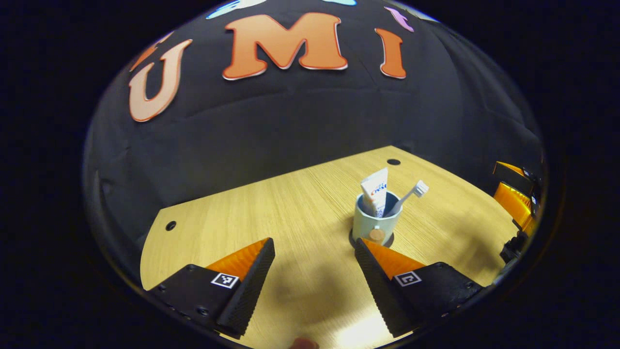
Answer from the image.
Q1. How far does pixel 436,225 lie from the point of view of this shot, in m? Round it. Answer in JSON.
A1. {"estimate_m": 0.21}

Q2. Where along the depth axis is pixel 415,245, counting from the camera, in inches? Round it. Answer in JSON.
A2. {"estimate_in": 8}

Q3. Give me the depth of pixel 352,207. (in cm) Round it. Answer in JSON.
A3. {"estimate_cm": 31}

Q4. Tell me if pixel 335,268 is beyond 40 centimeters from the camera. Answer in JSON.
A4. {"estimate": false}

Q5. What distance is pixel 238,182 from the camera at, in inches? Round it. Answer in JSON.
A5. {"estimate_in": 16}

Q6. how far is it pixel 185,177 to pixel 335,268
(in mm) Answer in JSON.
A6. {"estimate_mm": 428}

